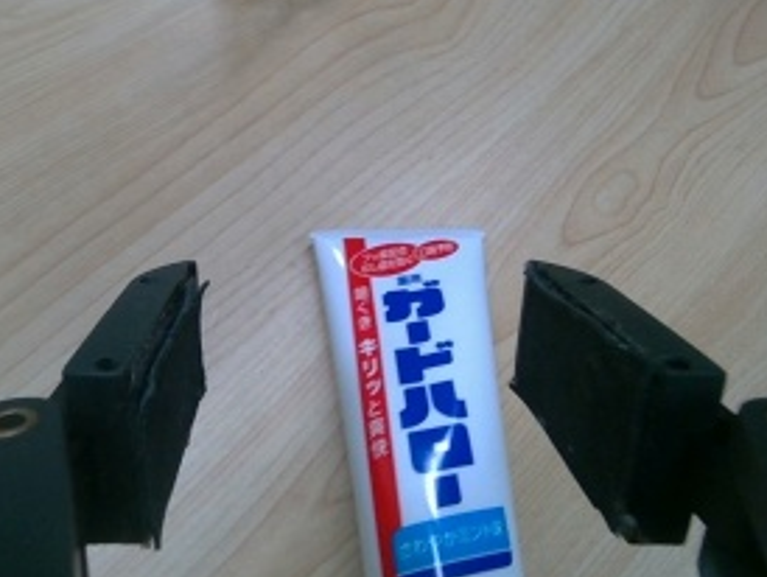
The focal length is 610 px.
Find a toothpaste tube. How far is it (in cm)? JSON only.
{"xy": [401, 275], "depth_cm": 19.9}
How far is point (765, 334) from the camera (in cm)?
21.0
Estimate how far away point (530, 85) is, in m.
0.251
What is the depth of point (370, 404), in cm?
17.3
